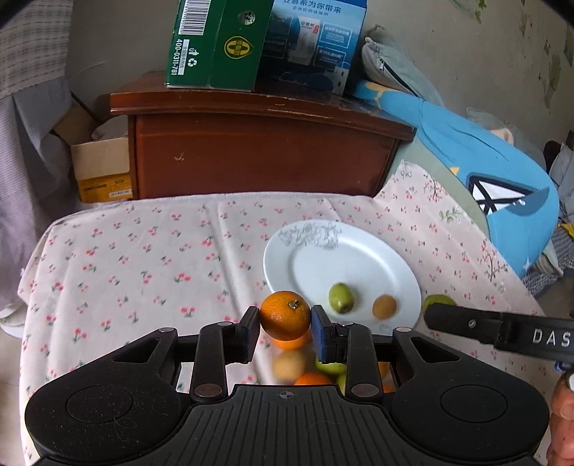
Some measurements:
farther from camera: the blue box seen at [316, 36] than the small green fruit seen at [341, 302]? Return a boolean.
Answer:
true
Which lies at a shorter distance from the camera: the small brown fruit seen at [385, 306] or the white plate seen at [358, 251]?
Answer:
the small brown fruit
I'm trying to figure out how much farther back the cardboard box seen at [100, 168] is than the green carton seen at [215, 43]. Any idea? (in centimetres)
Answer:
15.3cm
What's the distance to the spot at pixel [428, 267] from the camera position? (in centimetres)
Answer:
38.5cm
Which is closer: the cherry-print cloth seen at [143, 258], the dark wooden cabinet seen at [258, 153]?
Answer:
the cherry-print cloth
